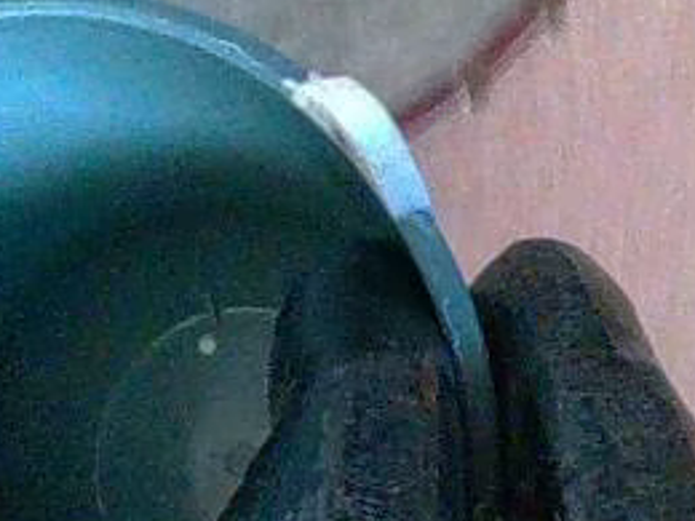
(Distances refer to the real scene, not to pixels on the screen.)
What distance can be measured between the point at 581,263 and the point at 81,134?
0.04 m

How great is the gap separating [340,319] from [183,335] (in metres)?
0.06

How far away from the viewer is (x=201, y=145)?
0.319 ft

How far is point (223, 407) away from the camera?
0.419 ft

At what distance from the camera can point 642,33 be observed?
20.4 cm

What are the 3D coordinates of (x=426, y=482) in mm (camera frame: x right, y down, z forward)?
(4, 12, 58)

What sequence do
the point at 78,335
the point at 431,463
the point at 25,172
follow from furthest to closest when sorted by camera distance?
the point at 78,335, the point at 25,172, the point at 431,463

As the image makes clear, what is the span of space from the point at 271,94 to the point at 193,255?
0.164 feet

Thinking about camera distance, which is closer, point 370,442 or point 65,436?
point 370,442

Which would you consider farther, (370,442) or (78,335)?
(78,335)

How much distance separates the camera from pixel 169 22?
0.07 metres

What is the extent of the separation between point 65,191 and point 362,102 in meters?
0.04

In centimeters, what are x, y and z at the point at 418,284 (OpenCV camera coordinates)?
(0.5, 0.2, 7.4)

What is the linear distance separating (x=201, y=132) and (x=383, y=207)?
28mm

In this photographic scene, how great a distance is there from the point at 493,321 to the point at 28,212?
0.169 ft

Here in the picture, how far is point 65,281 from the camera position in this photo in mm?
119

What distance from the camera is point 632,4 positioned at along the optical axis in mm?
206

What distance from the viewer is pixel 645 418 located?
6.1cm

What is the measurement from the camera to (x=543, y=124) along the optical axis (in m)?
0.20

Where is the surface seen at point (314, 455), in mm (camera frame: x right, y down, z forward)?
(-2, 10, 58)

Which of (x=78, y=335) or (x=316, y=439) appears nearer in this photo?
(x=316, y=439)

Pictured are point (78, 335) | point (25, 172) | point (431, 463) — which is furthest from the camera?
point (78, 335)

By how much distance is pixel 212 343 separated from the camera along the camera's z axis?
127 mm
